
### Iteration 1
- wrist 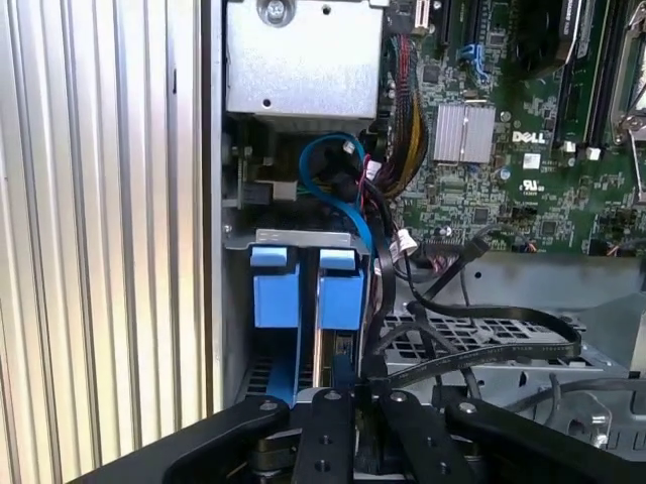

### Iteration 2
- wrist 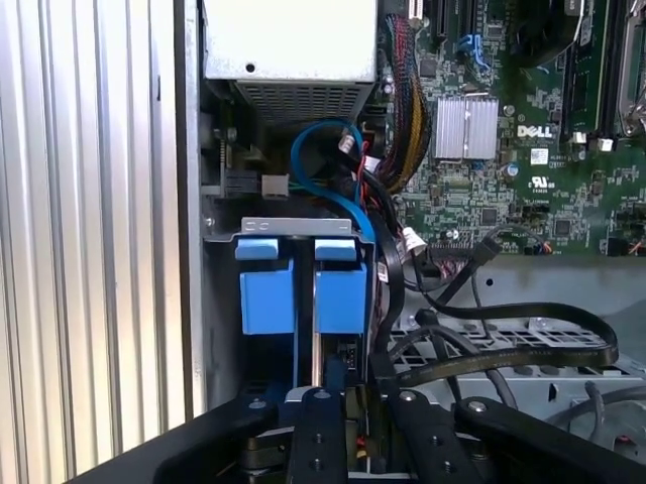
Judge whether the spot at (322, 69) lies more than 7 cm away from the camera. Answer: Yes.
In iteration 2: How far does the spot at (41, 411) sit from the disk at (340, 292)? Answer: 31 cm.
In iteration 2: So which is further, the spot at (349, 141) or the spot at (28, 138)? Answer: The spot at (28, 138).
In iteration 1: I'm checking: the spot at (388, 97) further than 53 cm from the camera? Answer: No.
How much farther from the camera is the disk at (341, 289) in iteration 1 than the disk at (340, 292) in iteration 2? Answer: 3 cm.
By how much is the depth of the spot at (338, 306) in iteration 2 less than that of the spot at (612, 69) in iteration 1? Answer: 13 cm.
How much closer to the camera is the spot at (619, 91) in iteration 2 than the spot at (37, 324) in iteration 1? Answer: 6 cm.
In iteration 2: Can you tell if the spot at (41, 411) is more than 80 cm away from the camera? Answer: No.
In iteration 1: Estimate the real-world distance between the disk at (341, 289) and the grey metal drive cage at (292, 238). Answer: 3 cm.
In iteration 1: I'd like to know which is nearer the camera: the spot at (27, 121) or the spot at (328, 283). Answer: The spot at (328, 283).
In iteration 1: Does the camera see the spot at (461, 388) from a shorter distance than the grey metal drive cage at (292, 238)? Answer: No.
